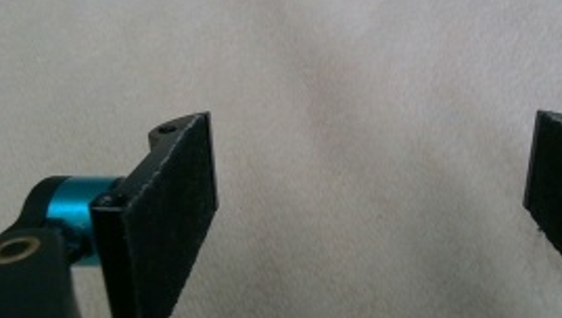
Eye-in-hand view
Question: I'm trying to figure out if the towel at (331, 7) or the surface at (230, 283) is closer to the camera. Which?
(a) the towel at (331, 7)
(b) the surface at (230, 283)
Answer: b

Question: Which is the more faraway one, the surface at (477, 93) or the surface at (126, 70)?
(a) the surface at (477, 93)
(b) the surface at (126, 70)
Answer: b

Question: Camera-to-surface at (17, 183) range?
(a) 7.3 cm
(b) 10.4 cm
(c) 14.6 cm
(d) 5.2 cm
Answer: c

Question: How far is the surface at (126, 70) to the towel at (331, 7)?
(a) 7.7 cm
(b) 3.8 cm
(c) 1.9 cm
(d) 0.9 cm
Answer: a

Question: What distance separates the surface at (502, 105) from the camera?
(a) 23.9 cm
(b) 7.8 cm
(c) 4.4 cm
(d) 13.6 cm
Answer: d

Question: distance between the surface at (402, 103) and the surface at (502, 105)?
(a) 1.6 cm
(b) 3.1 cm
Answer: b

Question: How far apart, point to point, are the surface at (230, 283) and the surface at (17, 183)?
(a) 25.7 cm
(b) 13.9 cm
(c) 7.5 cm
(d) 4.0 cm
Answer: c

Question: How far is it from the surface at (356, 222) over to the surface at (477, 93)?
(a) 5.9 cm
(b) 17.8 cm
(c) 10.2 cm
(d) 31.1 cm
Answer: a

